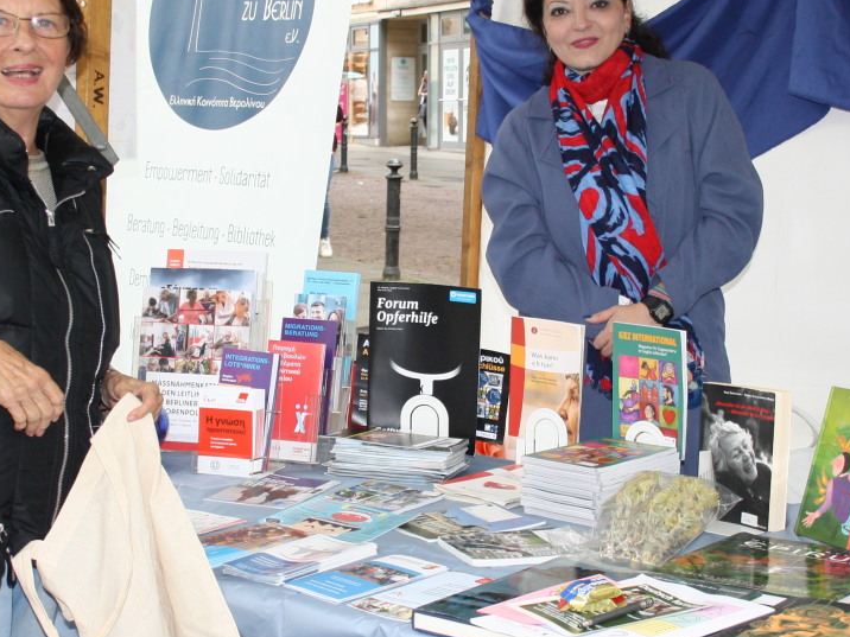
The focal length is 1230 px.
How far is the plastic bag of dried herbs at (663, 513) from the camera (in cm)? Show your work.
Edges: (607, 559), (697, 477)
True size: about 20.2 cm
Size in the image = sqrt((697 - 607)^2 + (559 - 477)^2) = 122 px
Depth = focal length * true size / size in the image = 1230 * 20.2 / 122 = 203.7 cm
